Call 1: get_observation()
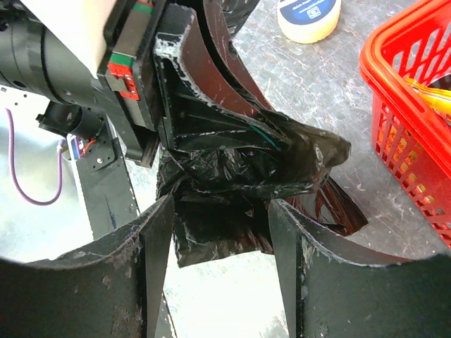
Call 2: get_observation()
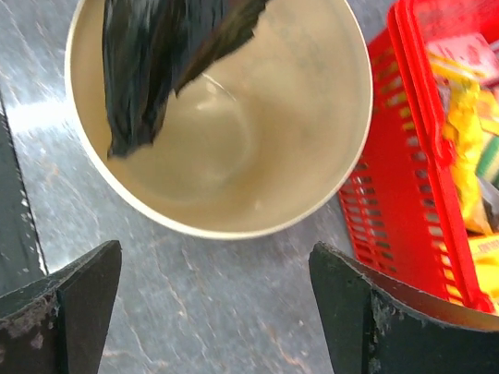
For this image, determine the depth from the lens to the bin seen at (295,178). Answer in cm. 36.1
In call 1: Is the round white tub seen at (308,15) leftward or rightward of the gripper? right
